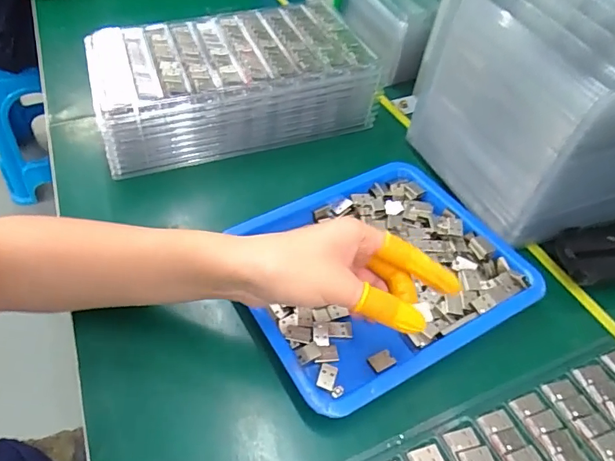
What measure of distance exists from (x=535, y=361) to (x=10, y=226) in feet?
1.32

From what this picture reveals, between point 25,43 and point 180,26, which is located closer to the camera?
point 180,26

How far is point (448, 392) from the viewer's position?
33.8cm

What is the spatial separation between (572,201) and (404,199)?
0.13 metres

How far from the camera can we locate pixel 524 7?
40.9 centimetres

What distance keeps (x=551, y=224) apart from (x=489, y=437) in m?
0.18

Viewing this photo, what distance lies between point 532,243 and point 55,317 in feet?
2.85

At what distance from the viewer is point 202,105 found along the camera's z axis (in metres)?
0.42

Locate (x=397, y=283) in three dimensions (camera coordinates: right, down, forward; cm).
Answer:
(5.8, 3.5, 31.4)

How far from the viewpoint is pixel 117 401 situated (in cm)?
31.0

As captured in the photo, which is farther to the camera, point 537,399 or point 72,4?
point 72,4

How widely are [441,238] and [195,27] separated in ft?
1.10

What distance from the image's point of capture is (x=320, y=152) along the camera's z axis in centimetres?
51.3

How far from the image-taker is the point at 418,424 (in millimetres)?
319

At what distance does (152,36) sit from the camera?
1.583 feet

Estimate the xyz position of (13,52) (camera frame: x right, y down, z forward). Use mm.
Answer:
(-719, -436, 994)

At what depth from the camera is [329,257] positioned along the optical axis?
0.917 ft

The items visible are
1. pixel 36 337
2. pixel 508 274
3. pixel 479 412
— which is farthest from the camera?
pixel 36 337

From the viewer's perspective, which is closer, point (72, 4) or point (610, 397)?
point (610, 397)

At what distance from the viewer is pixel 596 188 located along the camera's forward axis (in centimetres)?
38.5

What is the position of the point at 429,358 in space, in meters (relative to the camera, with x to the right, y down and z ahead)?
(0.081, 0.087, 0.326)

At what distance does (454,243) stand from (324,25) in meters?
0.30

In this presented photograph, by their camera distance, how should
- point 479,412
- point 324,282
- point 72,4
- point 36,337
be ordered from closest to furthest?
point 324,282 → point 479,412 → point 72,4 → point 36,337
